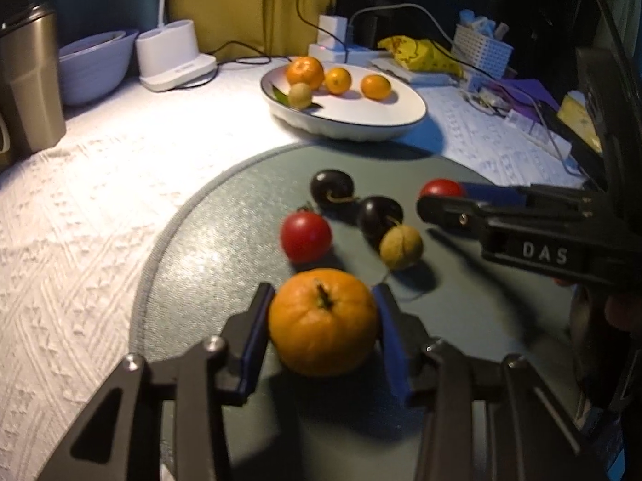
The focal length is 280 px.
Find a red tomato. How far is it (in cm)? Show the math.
Location: (305, 230)
Endpoints: (299, 211), (311, 261)
Span in pixels = √((311 − 299)² + (261 − 211)²) = 51 px
Physical span ≈ 2.6 cm
Depth = focal length × physical span ÷ span in pixels = 280 × 2.6 ÷ 51 = 14.3 cm
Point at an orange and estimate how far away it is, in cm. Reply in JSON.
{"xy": [323, 315], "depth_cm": 8.9}
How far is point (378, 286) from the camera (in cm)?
11.2
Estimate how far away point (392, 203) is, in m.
0.16
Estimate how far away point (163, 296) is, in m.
0.13
